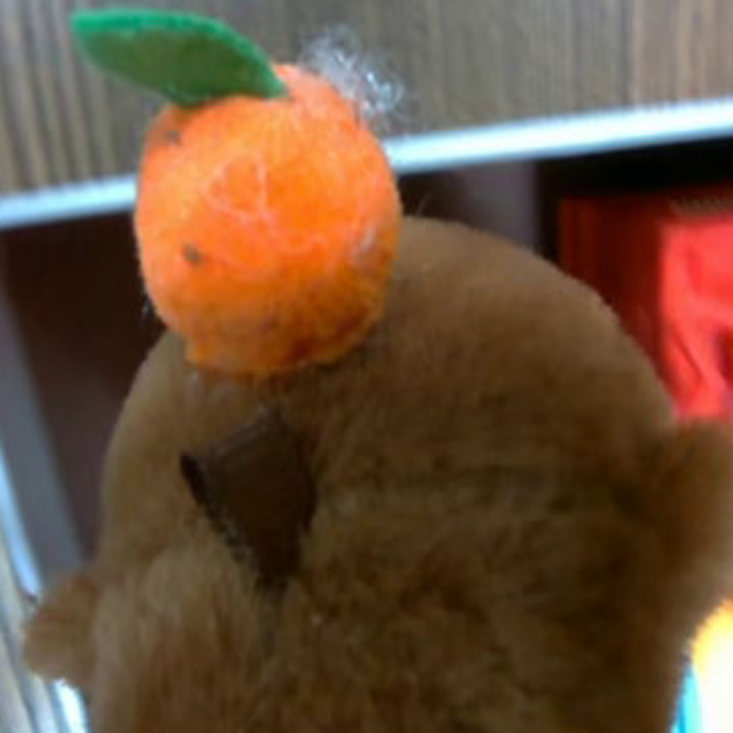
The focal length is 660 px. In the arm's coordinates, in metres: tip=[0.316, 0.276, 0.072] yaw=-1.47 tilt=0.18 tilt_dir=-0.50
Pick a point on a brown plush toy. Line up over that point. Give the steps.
Brown plush toy: at (495, 573)
Spot straight below the gripper: (357, 411)
Error right in the image ≈ 0.009 m
Error up in the image ≈ 0.019 m (measured in the arm's xy plane; from this camera angle, the point appears below the landing spot)
Image right, in the arm's axes = (cos(yaw), sin(yaw)) = (cos(-1.47), sin(-1.47)) = (0.101, -0.995)
Image up, in the arm's axes = (-sin(yaw), cos(yaw)) = (0.995, 0.101)
Move = error right * image right + error up * image up = 0.009 * (0.101, -0.995) + 0.019 * (0.995, 0.101) = (0.020, -0.007) m
Target = tip + move = (0.316, 0.276) + (0.020, -0.007) = (0.336, 0.269) m
Distance to move = sqrt(0.020^2 + (-0.007)^2) = 0.021 m
Lined up already (within 0.02 m)? 0.021 >= 0.02, so no
